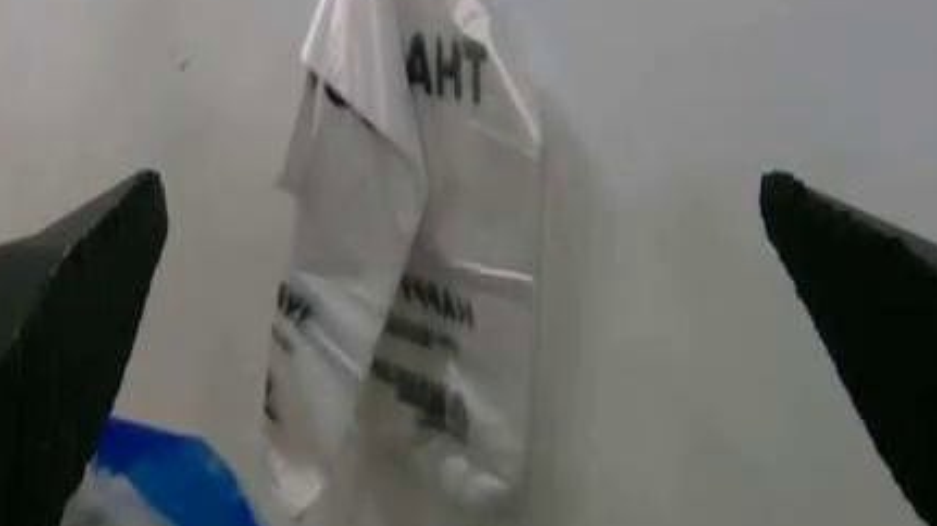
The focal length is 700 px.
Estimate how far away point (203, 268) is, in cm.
69.0
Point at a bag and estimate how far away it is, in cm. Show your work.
Pixel: (416, 153)
Opposite edges: (293, 138), (540, 156)
Size in the image = sqrt((540 - 293)^2 + (156 - 138)^2) = 248 px
True size: about 18.8 cm
Distance = focal length * true size / size in the image = 700 * 18.8 / 248 = 53.1 cm
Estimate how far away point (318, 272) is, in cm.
54.7
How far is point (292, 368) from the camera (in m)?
0.557
